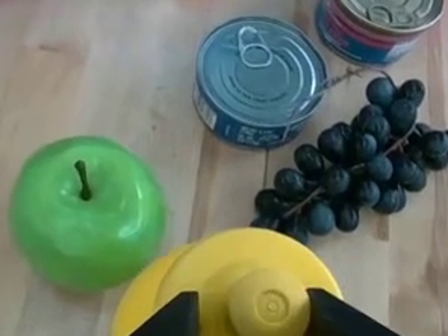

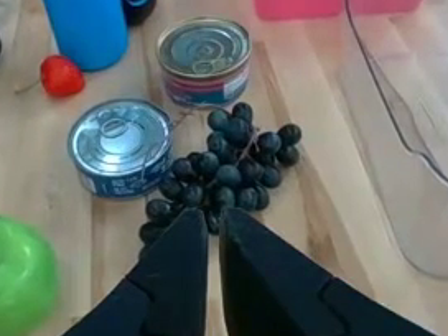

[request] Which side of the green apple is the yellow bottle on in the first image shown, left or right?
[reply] Right.
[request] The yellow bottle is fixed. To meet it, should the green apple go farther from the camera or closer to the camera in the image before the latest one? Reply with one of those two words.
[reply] Closer.
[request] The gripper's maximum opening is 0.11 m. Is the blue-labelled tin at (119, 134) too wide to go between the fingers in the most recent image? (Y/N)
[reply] N.
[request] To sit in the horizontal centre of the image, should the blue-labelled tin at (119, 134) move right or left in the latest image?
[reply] Right.
